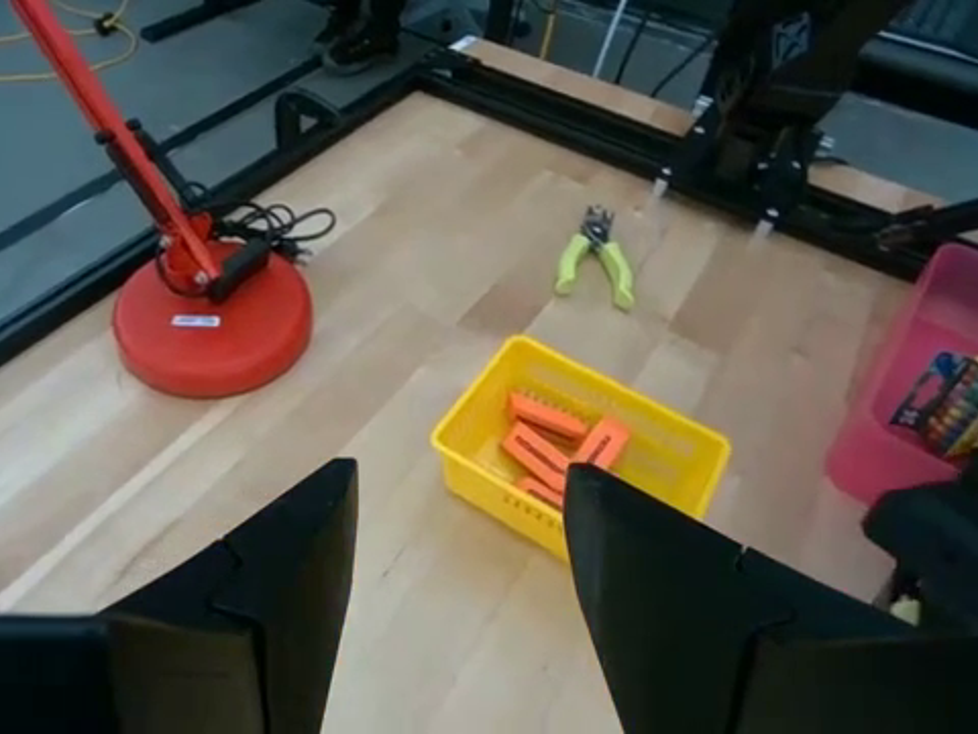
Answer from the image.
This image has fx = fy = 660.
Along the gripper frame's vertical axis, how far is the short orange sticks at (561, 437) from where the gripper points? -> 141 mm down
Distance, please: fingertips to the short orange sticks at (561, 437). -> about 362 mm
